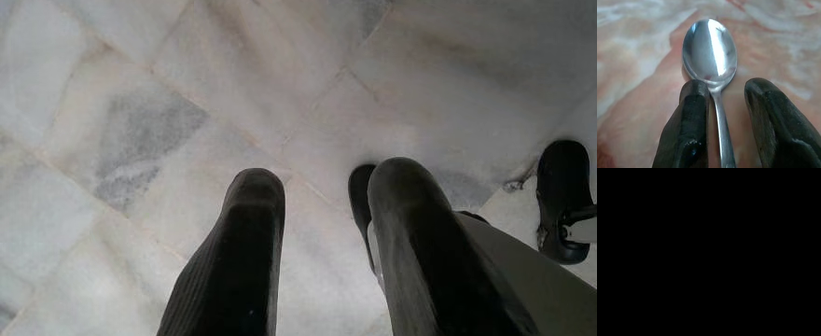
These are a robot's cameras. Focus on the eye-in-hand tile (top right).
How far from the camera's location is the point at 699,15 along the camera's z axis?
0.577 feet

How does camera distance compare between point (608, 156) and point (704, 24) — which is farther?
point (704, 24)

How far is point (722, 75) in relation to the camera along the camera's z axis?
12.7cm

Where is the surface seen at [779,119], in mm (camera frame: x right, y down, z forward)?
(25, 13, 63)

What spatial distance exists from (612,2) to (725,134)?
17.4cm

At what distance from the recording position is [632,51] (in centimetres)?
13.2

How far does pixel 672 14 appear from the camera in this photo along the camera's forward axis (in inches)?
6.75

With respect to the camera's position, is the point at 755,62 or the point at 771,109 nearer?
the point at 771,109

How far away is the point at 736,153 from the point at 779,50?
0.353 feet

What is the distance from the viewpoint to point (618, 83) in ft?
0.37

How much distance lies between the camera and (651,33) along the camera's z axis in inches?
5.86

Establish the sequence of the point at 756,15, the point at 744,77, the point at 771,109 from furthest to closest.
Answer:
the point at 756,15
the point at 744,77
the point at 771,109

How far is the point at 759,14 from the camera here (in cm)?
19.3

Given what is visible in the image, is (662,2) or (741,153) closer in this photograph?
(741,153)

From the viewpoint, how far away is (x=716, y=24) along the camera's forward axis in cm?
13.6

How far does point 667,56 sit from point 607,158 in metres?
0.08

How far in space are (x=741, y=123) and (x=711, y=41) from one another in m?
0.06

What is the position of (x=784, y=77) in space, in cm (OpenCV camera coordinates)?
(5.9, -0.5, 14.0)

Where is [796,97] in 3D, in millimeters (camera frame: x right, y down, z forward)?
(64, 10, 130)

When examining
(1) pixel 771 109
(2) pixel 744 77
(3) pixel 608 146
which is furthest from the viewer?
(2) pixel 744 77

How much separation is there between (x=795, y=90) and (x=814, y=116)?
22 mm

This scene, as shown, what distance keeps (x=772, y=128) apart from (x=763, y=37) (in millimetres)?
122

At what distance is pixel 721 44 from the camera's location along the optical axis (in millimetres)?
132
